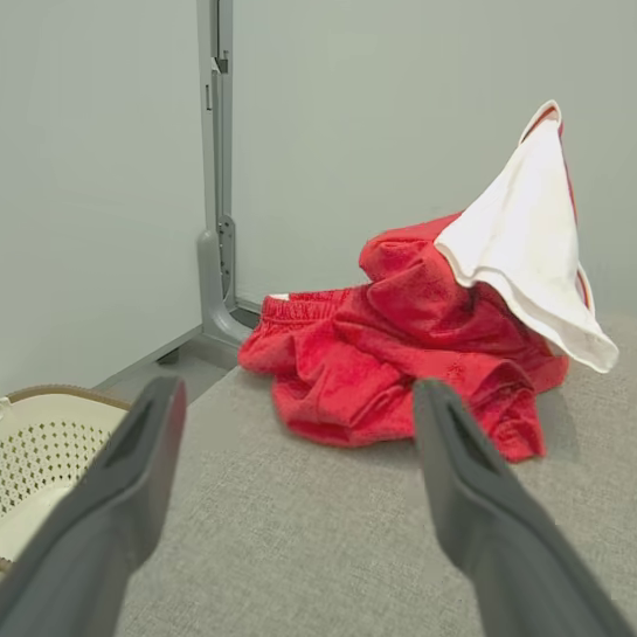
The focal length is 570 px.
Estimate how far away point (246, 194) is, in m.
0.99
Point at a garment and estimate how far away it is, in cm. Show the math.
Pixel: (505, 246)
Edge pixels: (450, 267), (576, 237)
Size in pixels = sqrt((576 - 450)^2 + (267 - 237)^2) = 130 px
Physical size ≈ 7.1 cm
Distance = focal length * physical size / size in pixels = 570 * 7.1 / 130 = 31.1 cm
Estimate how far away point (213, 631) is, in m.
0.23
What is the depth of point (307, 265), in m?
0.99
